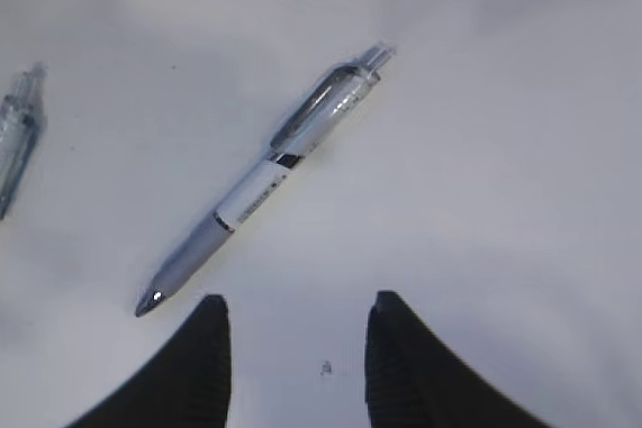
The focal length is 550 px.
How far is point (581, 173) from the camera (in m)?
0.225
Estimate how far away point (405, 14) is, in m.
0.214
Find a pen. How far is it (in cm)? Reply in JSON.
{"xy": [351, 80], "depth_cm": 21.2}
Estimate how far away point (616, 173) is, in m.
0.225
